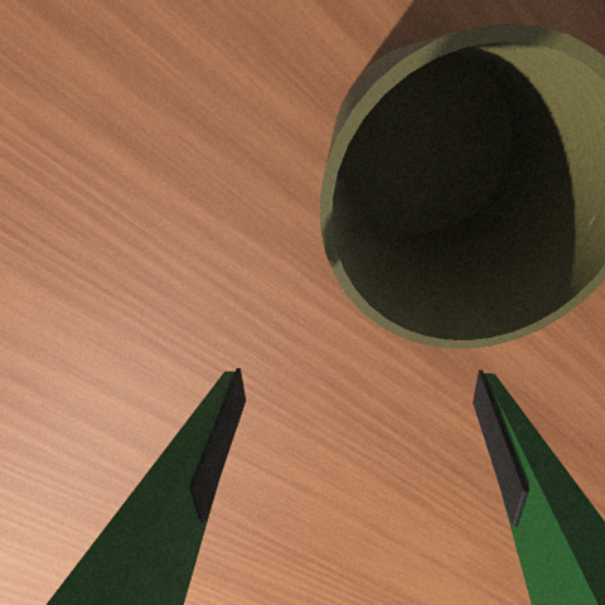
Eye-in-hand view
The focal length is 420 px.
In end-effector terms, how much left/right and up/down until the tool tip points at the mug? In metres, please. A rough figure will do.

Move 0.06 m right and 0.02 m up to align with the mug.

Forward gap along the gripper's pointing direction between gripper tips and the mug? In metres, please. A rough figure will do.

0.11 m along the approach axis.

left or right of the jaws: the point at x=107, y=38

The point at x=107, y=38? left.

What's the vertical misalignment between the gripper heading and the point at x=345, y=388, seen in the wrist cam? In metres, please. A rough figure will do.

Roughly 0.10 m down.

